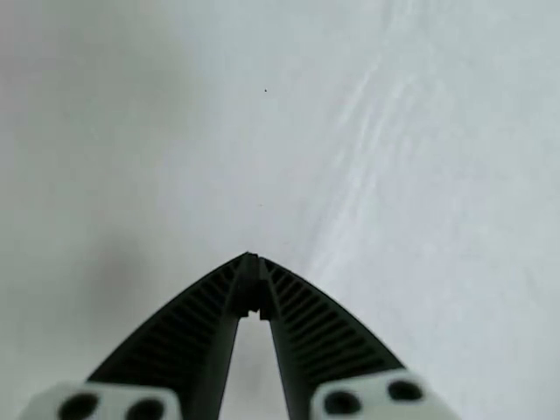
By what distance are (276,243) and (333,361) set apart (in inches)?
5.48

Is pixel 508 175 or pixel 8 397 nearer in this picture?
pixel 508 175

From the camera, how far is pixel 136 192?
227 mm

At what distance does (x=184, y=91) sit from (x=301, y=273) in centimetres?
12.0

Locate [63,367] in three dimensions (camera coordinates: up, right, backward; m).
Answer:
(-0.098, -0.135, -0.248)

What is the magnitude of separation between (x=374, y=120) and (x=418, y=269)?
8.5 centimetres

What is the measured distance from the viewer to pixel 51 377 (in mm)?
249

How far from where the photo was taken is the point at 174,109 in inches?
8.64

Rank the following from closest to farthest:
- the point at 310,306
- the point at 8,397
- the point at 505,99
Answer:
the point at 310,306 → the point at 505,99 → the point at 8,397

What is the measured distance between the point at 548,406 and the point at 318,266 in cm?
15.3

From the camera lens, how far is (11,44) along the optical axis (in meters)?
0.223

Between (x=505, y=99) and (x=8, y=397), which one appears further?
(x=8, y=397)

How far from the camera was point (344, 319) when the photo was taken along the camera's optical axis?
0.325 ft

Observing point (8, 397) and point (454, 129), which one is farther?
point (8, 397)

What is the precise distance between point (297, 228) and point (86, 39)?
0.513ft

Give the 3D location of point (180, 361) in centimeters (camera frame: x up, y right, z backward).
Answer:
(-3.3, -2.1, -8.6)

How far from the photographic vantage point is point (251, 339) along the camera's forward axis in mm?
233

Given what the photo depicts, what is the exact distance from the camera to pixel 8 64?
22.5 cm

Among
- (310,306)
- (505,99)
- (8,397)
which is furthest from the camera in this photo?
(8,397)

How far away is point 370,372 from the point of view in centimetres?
8.2

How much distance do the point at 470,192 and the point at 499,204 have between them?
1.6cm

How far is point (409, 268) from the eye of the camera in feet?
0.717

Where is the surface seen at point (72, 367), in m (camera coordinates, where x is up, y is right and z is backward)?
(-0.098, -0.130, -0.248)
